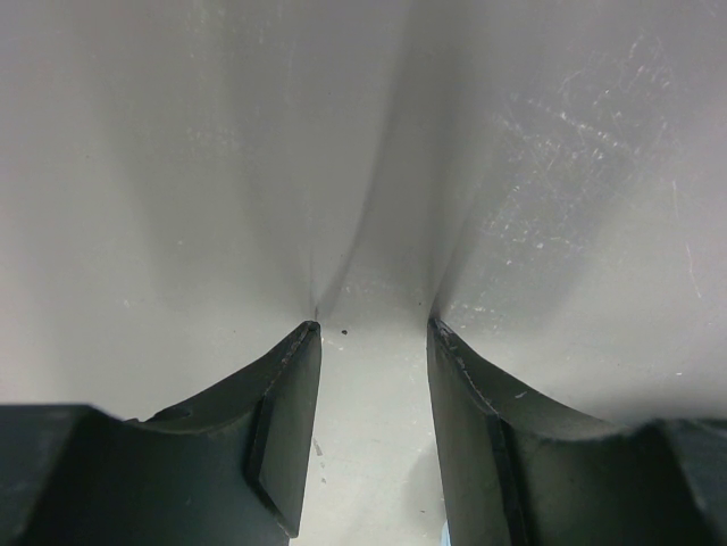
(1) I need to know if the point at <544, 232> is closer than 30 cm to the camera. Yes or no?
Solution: Yes.
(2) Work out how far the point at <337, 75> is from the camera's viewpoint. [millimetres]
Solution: 100 mm.
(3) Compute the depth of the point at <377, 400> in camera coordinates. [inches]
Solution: 7.1 in.
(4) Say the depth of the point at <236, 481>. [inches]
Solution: 2.5 in.
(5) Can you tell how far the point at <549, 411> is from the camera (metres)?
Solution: 0.074 m.
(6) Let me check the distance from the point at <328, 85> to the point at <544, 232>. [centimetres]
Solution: 6.9 cm.
